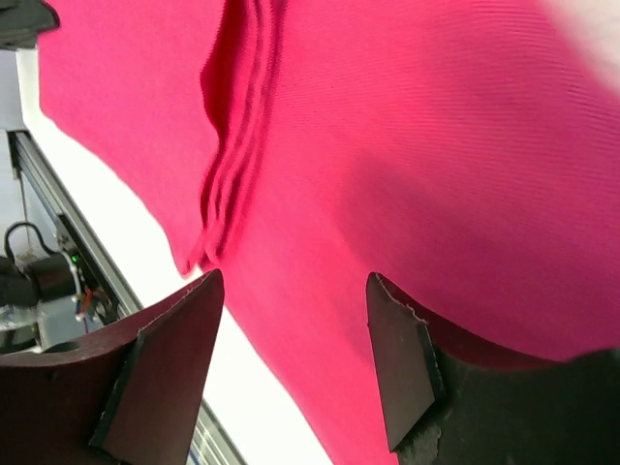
Operator: Quick one: depth of the spot at (268, 222) in millimetres?
Robot: 222 millimeters
Operator: What's the z-distance of the spot at (263, 161) from the camera in millimetres?
Robot: 212 millimeters
Operator: Has the spot at (379, 297) got more than 56 millimeters of space between it and the camera?
Robot: yes
Operator: Quick one: depth of the spot at (389, 435) in millimetres?
Robot: 111 millimeters
Operator: What's the camera's distance to the spot at (489, 40) in millimetres?
Robot: 121 millimeters
Operator: Between the spot at (153, 107) and the spot at (263, 161), how far is it in millimetres?
Robot: 113 millimeters
